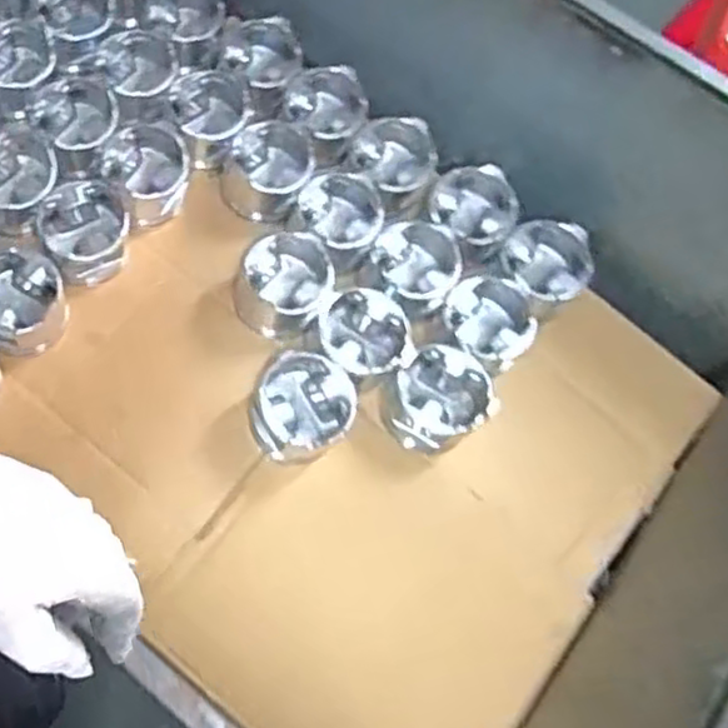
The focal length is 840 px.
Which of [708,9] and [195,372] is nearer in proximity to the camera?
[195,372]

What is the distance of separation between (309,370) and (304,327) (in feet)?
0.249

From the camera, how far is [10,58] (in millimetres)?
1007

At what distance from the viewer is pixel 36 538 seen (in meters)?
0.360

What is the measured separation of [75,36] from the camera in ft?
3.305

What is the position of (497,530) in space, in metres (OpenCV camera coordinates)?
(0.142, 0.192, 1.030)

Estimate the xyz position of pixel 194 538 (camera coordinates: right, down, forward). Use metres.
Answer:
(-0.190, 0.190, 0.903)

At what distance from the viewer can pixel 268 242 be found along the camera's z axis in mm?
967

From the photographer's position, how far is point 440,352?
38.52 inches

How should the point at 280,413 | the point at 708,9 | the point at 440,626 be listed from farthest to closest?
the point at 708,9 → the point at 440,626 → the point at 280,413

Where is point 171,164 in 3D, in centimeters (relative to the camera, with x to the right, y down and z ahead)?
(-23.5, -24.2, 98.3)

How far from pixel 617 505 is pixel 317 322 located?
41.5 centimetres

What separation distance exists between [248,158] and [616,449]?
576mm

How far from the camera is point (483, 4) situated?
0.960 meters

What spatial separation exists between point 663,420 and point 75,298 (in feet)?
2.423

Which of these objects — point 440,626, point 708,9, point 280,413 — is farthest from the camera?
point 708,9

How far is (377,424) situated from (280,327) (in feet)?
0.535

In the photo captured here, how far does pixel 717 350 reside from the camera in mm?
1169

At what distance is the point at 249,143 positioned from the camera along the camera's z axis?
1.042m

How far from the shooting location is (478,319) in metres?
1.055

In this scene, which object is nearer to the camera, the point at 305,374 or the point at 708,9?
the point at 305,374

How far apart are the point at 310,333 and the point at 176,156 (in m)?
0.268
